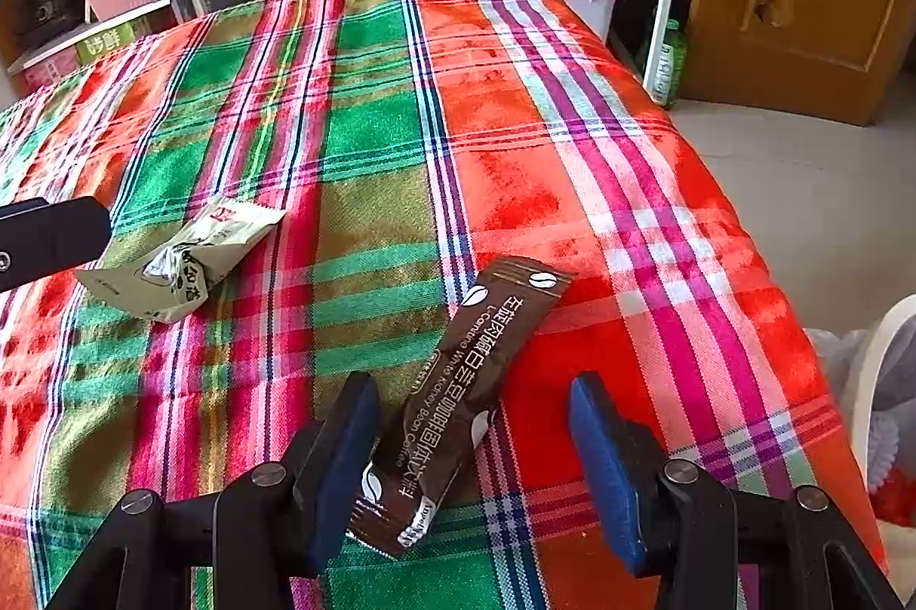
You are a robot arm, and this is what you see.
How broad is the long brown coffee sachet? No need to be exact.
2 centimetres
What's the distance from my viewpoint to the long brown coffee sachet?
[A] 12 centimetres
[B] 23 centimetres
[A] 12 centimetres
